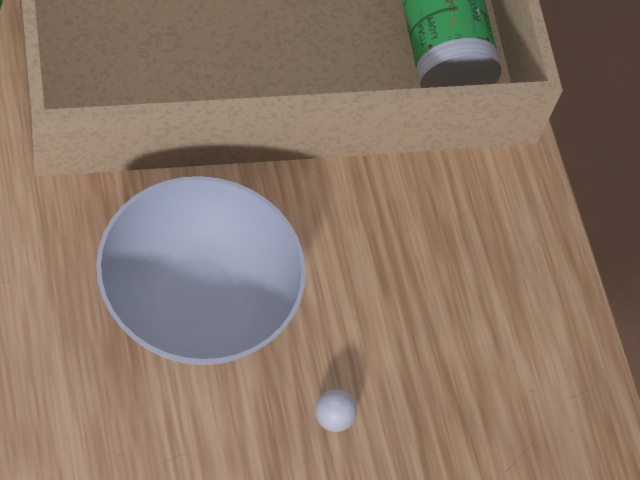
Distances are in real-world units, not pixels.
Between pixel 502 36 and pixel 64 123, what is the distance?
36.7 cm

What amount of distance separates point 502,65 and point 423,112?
0.411 ft

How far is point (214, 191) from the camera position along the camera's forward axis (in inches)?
43.94

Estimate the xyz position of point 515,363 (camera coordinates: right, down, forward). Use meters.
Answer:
(0.139, 0.088, 1.129)

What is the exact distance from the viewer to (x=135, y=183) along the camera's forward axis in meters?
1.155

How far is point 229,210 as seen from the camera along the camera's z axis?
1.124 metres

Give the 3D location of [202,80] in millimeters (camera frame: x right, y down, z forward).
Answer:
(-89, -121, 1200)

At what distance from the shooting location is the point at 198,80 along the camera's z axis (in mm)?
1200

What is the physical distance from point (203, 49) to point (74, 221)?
0.177m

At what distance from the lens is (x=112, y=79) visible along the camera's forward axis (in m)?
1.190

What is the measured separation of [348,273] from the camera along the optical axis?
3.754 feet

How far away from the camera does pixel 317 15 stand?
1.243 m

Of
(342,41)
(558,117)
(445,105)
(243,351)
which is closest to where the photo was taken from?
(243,351)

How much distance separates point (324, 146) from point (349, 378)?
0.179 m

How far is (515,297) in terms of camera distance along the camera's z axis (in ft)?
3.785

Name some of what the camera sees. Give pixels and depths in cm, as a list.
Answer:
- bowl (200, 270): 112.4 cm

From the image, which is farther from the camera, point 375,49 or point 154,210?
point 375,49

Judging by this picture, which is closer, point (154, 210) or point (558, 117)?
point (154, 210)
